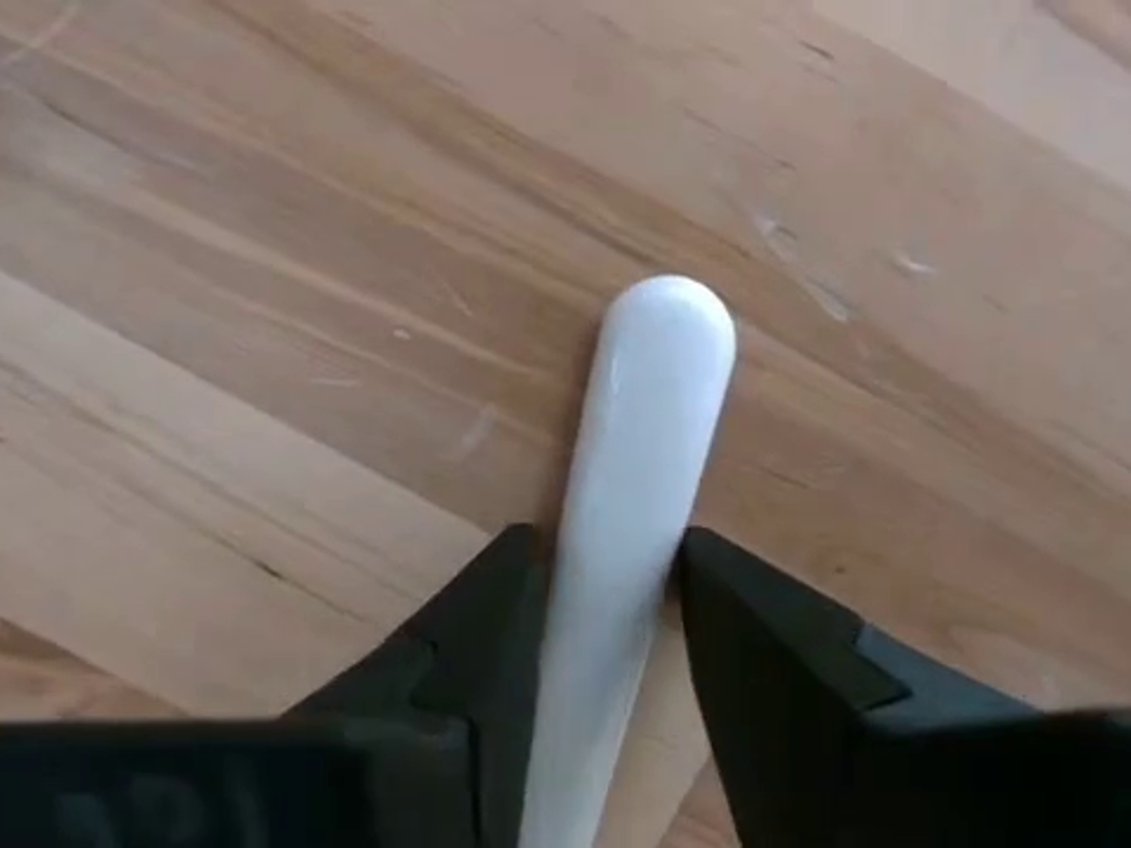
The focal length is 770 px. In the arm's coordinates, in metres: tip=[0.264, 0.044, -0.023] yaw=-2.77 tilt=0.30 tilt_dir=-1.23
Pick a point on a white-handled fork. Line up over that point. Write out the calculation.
White-handled fork: at (625, 505)
Spot straight below the gripper: (621, 553)
Gap right in the image ~ -0.001 m
Gap up in the image ~ 0.009 m
Image right, in the arm's axes = (cos(yaw), sin(yaw)) = (cos(-2.77), sin(-2.77)) = (-0.932, -0.363)
Image up, in the arm's axes = (-sin(yaw), cos(yaw)) = (0.363, -0.932)
Move = gap right * image right + gap up * image up = -0.001 * (-0.932, -0.363) + 0.009 * (0.363, -0.932) = (0.004, -0.008) m
New position = tip + move = (0.264, 0.044) + (0.004, -0.008) = (0.268, 0.036) m
Length of the move = sqrt(0.004**2 + (-0.008)**2) = 0.009 m
Already lined up (within 0.02 m)? 0.009 < 0.02, so yes
